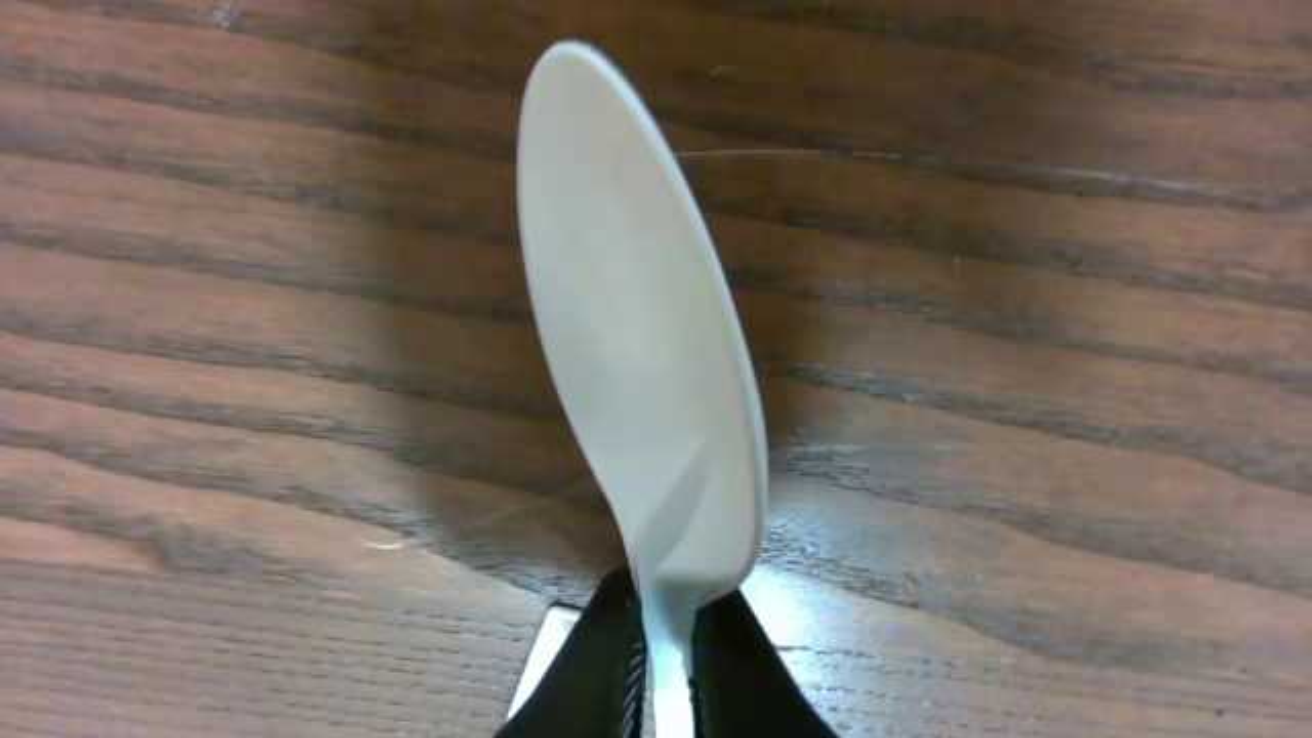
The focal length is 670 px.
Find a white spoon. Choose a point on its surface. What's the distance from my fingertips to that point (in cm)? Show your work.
Where the fingertips would meet: pixel (654, 606), depth ≈ 9.5 cm
White spoon: pixel (648, 361), depth ≈ 7.8 cm
Forward = object depth - fingertip depth = 7.8 - 9.5 = -1.7 cm
Right of the fingertips ≈ 0.0 cm
Down from the fingertips ≈ -3.5 cm
Distance = √(forward² + right² + down²) = √((-1.7)² + 0.0² + (-3.5)²) = 3.9 cm
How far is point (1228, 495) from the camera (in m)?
0.091
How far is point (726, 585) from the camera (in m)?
0.090
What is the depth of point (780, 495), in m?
0.093
